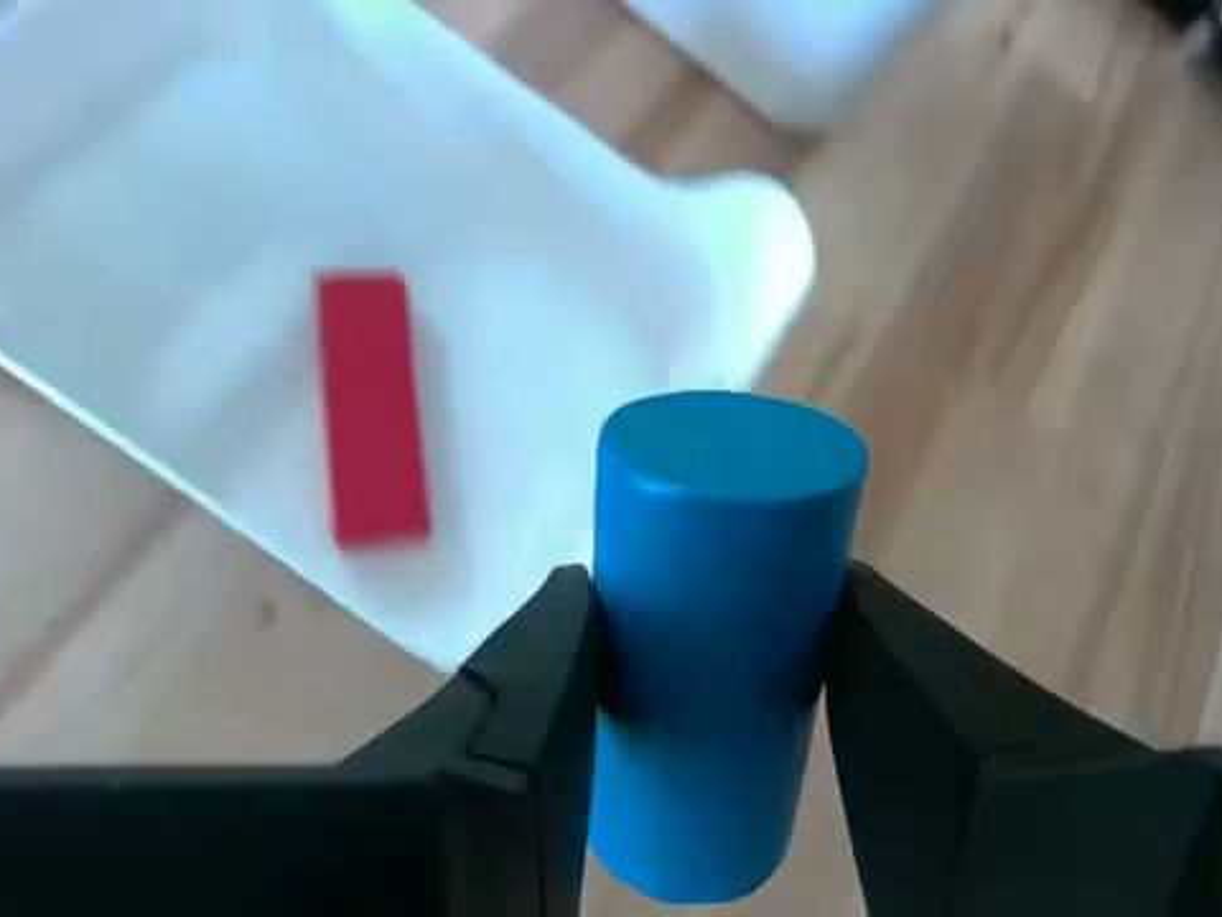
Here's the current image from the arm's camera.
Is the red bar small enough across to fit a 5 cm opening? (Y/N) Y
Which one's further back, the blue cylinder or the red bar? the red bar
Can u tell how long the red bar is 7.8 cm
